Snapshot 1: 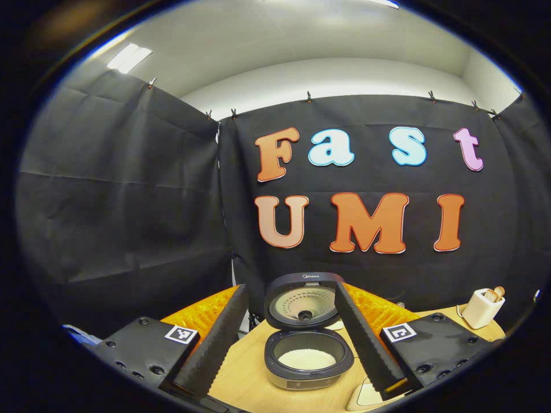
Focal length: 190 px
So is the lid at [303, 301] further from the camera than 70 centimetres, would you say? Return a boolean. false
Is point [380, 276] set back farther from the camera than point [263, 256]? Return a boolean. false
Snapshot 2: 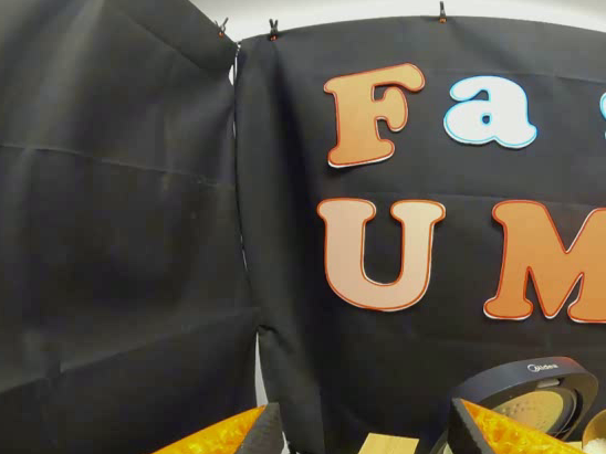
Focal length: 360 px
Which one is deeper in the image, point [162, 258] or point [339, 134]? point [339, 134]
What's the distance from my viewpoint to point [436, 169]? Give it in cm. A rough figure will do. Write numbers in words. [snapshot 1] sixty-one centimetres
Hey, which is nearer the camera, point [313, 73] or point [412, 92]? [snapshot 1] point [412, 92]
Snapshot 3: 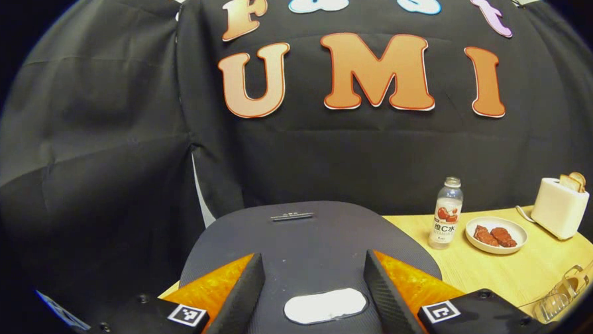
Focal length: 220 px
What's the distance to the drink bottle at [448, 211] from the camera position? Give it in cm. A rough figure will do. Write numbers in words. thirty-eight centimetres
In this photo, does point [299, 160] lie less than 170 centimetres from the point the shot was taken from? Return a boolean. true
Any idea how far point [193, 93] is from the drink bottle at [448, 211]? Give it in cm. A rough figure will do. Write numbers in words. one hundred five centimetres
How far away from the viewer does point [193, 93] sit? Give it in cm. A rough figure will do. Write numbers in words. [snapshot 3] eighty-three centimetres
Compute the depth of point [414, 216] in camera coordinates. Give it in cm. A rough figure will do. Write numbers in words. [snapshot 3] sixty-one centimetres
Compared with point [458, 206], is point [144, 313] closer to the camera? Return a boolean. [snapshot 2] true
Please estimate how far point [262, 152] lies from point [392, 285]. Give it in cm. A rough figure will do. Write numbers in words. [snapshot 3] seventy-five centimetres
